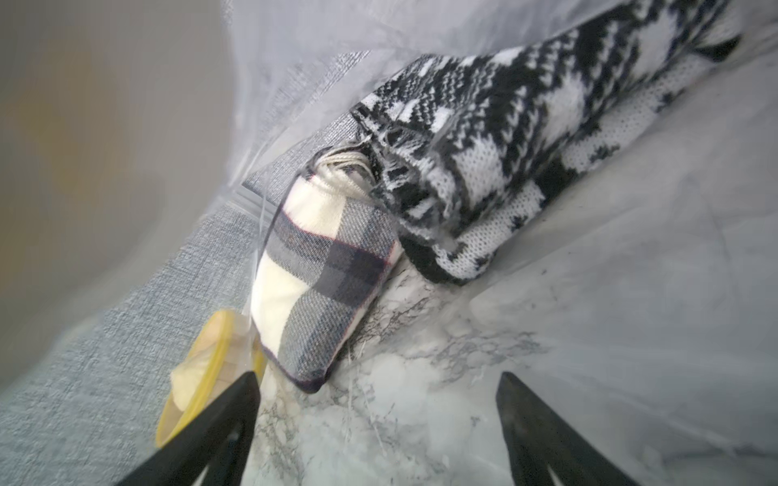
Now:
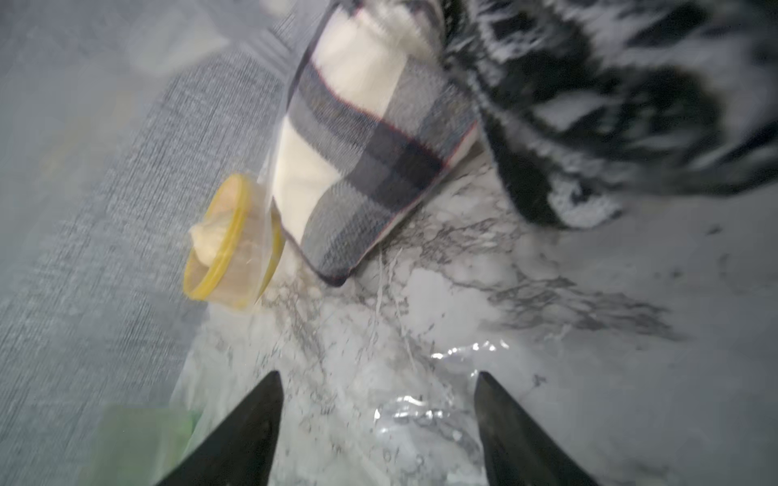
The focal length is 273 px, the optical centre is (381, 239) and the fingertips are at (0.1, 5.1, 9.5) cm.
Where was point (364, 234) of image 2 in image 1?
[332, 332]
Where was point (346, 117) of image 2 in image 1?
[309, 242]
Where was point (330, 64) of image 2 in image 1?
[295, 210]
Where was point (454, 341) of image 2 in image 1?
[411, 412]
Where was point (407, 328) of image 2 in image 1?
[374, 414]
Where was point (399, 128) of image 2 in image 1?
[347, 242]
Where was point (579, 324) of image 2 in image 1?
[490, 362]
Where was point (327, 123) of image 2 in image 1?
[295, 249]
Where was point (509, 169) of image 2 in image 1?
[410, 249]
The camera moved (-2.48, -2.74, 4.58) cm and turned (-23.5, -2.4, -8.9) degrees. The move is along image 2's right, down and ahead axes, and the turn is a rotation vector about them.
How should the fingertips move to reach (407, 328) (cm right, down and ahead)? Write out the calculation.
In image 1: (374, 414)
Lens distortion: small, but non-square pixels can throw off triangulation
Depth ≈ 18.2 cm
Right of the camera ≈ 1.7 cm
Down from the camera ≈ 5.6 cm
From the fingertips = (right, down, depth) - fingertips = (1.7, 5.6, 18.2) - (0.1, 5.1, 9.5) = (1.6, 0.5, 8.7) cm
Between the fingers? no
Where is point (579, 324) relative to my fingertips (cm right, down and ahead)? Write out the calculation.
In image 1: (490, 362)
Lens distortion: small
With the camera's turn undone = (490, 362) rotated by (23.5, 2.4, 8.9) degrees = (481, 258)
Shift in x = 481 - 579 = -98 px
Pixels from centre = 481 - 381 = 100 px
Depth = (focal length * move right - pixels from centre * move ahead) / shift = (273 * (-2.48) - 100 * 4.58) / (-98) = (-677.04 - 458) / (-98) = -1135.04 / (-98) = 11.6 cm
Right of the camera ≈ 8.4 cm
Down from the camera ≈ 3.4 cm
From the fingertips = (right, down, depth) - fingertips = (8.4, 3.4, 11.6) - (0.1, 5.1, 9.5) = (8.3, -1.7, 2.1) cm
Between the fingers? no
